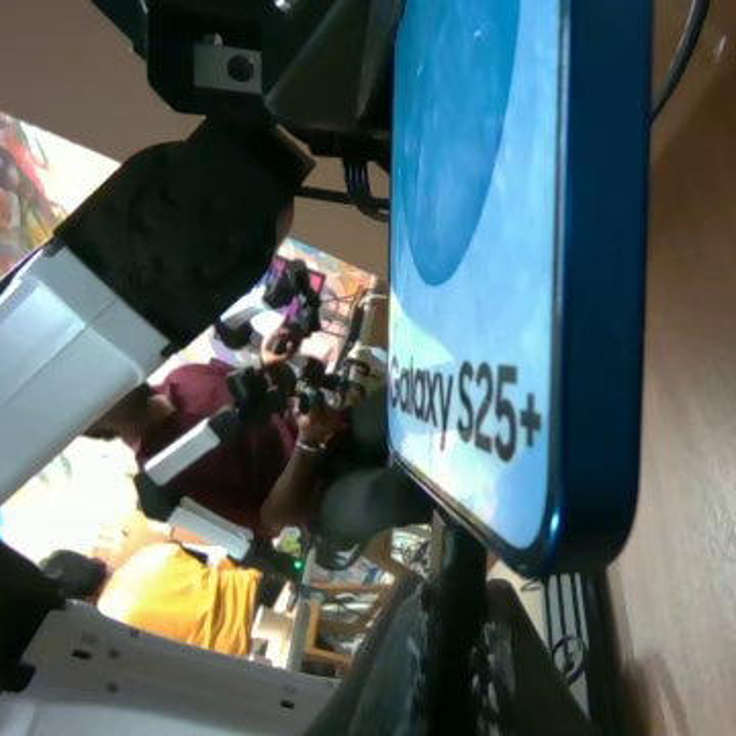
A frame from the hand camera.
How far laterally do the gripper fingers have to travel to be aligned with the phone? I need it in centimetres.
0.5 cm right.
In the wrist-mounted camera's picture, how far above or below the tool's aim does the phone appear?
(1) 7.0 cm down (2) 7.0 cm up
(2) 7.0 cm up
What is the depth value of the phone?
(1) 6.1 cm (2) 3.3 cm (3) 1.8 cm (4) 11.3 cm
(1) 6.1 cm
